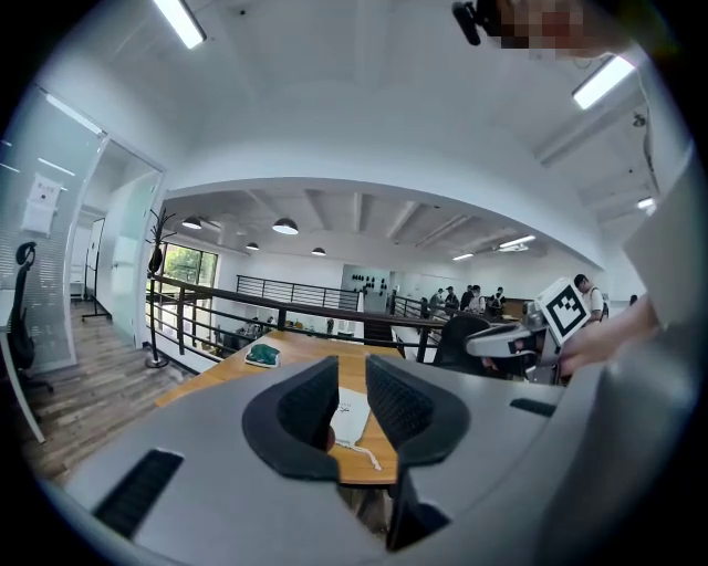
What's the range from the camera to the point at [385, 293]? 713 cm
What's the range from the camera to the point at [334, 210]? 533 cm
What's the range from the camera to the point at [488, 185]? 135 cm
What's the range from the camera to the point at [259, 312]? 788 cm
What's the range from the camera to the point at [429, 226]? 532 cm
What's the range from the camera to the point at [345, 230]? 680 cm
